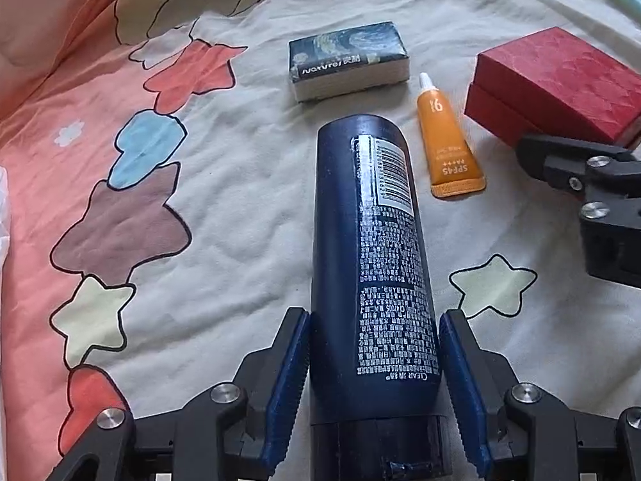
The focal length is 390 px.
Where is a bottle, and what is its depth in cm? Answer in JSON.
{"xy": [373, 268], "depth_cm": 11.1}
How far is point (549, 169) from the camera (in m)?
0.127
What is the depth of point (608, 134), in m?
0.120
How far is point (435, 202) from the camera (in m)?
0.168
